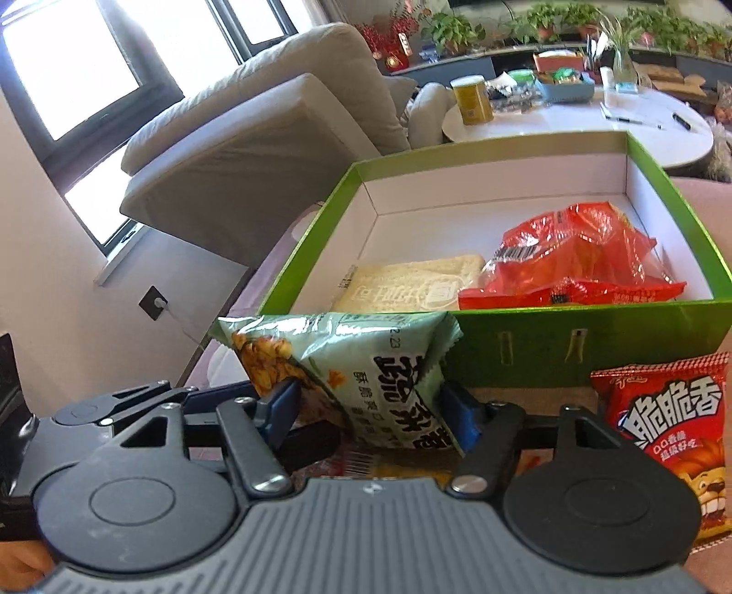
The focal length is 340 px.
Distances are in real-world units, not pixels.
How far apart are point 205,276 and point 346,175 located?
1.009 metres

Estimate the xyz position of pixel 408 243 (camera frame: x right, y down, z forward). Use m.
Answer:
(0.035, -0.056, 0.311)

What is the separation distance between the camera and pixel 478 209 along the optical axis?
30.8 centimetres

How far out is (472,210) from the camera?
31.0 centimetres

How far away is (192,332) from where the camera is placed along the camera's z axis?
1069 millimetres

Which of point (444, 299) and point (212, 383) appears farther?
point (212, 383)

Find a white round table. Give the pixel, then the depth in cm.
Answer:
(571, 119), 60.3 cm

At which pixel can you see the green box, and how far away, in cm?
(594,338), 13.2 cm

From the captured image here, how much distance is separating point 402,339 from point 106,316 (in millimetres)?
1031

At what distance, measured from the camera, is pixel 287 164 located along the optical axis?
0.461 metres

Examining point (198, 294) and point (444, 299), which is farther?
point (198, 294)

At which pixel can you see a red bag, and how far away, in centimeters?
(576, 255), 14.5 centimeters

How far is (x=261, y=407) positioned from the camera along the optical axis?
0.318 ft

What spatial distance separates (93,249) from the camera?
0.738 metres

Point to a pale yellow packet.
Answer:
[411, 285]

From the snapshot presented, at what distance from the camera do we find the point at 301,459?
0.126 meters

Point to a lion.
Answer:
(676,433)

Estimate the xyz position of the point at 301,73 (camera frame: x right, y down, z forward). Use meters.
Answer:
(-0.102, -0.337, 0.410)

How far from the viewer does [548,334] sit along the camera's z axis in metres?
0.138

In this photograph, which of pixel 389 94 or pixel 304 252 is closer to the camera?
pixel 304 252

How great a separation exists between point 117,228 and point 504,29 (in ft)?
7.851

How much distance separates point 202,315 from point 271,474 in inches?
47.55
